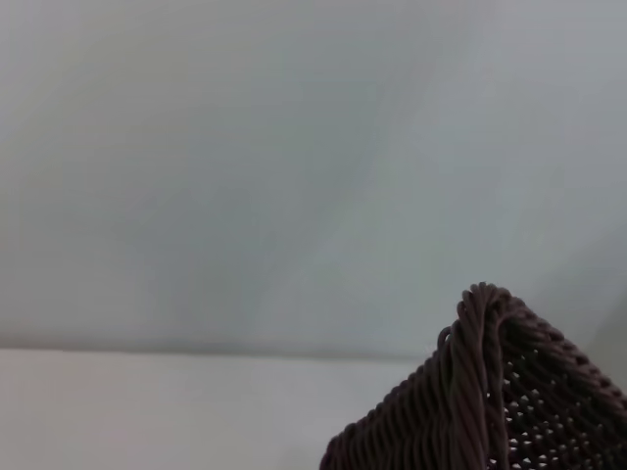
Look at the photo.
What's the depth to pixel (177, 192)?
The range from the camera to pixel (177, 192) is 15.3 inches.

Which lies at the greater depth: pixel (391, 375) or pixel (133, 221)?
Of pixel (391, 375) and pixel (133, 221), the more remote from the camera is pixel (391, 375).

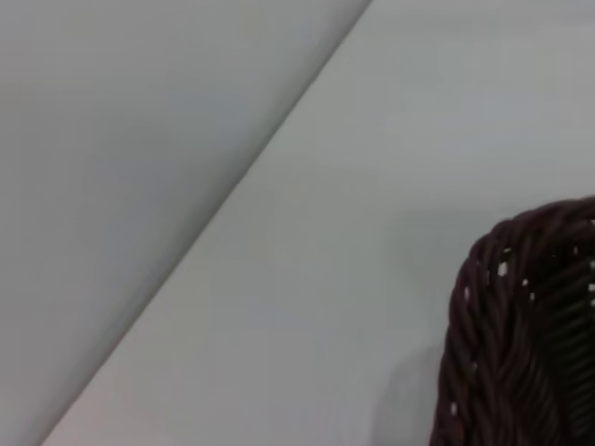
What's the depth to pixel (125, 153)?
The range from the camera to pixel (125, 153) is 12.6 inches.

